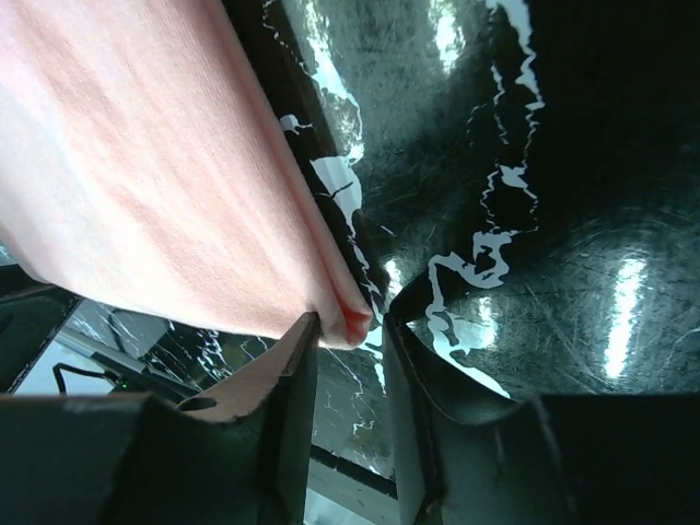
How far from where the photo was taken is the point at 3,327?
8.86 inches

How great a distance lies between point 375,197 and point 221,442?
7.9cm

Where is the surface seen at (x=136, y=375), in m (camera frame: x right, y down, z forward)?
(-0.269, 0.134, 0.524)

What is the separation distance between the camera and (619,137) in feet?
0.24

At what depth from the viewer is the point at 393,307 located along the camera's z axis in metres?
0.14

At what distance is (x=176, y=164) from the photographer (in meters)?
0.12

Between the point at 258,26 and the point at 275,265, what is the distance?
64mm

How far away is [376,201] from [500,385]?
0.260 ft

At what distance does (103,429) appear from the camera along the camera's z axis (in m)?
0.03

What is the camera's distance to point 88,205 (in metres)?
0.15

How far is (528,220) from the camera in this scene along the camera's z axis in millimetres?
94

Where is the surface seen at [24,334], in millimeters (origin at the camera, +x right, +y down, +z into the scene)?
(-180, 37, 231)

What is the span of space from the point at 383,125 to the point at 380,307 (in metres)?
0.07

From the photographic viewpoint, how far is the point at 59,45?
105 millimetres

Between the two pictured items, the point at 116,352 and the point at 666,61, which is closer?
the point at 666,61

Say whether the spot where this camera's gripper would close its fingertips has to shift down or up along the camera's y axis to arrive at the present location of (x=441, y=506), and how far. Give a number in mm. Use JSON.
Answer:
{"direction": "down", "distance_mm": 18}

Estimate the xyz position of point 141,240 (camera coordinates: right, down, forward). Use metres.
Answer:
(-0.075, -0.010, 0.151)

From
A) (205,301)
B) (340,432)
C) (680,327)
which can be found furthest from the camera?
(340,432)

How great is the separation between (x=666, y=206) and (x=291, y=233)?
85 millimetres

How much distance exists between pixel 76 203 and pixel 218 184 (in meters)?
0.08

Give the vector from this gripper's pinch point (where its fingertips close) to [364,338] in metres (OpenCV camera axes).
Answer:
(0.005, 0.006, 0.005)

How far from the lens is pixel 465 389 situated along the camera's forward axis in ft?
0.27

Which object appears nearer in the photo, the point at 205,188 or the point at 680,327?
the point at 680,327

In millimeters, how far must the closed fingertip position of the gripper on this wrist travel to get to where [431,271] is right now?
40

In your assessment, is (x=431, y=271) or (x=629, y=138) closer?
(x=629, y=138)

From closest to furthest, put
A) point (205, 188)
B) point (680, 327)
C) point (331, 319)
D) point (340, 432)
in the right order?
point (680, 327)
point (205, 188)
point (331, 319)
point (340, 432)

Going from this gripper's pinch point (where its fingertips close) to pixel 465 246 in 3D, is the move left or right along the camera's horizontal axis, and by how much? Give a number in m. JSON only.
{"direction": "right", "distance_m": 0.030}
